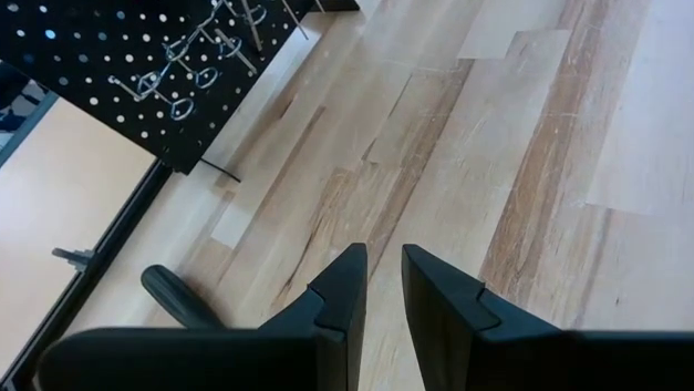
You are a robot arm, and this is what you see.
am i right that the spot at [672, 162] is further from camera than the spot at [379, 53]
True or false? Answer: false
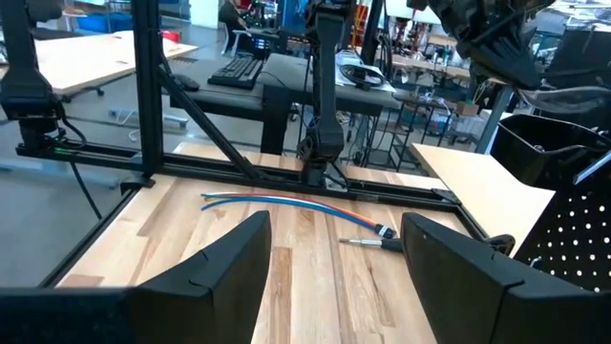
am i right that the spot at [96, 247] is further from camera than the spot at [146, 56]
True or false? Answer: false
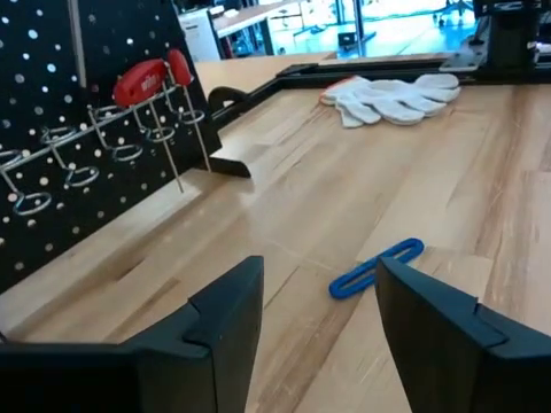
am i right that the spot at [6, 141] is further from camera than the spot at [242, 70]
True or false? Answer: false
